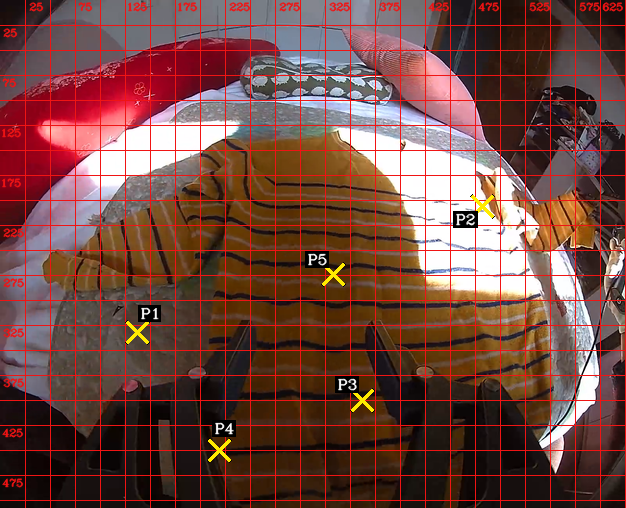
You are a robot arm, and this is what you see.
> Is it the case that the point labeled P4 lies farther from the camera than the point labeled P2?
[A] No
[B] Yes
[A] No
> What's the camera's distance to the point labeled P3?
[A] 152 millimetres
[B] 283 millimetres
[A] 152 millimetres
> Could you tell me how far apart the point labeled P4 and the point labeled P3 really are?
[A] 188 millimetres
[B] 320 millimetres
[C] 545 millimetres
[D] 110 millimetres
[D] 110 millimetres
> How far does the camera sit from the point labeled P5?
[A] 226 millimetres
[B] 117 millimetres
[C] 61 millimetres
[A] 226 millimetres
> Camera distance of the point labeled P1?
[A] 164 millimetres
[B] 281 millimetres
[A] 164 millimetres
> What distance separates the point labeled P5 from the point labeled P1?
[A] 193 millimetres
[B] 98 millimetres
[A] 193 millimetres
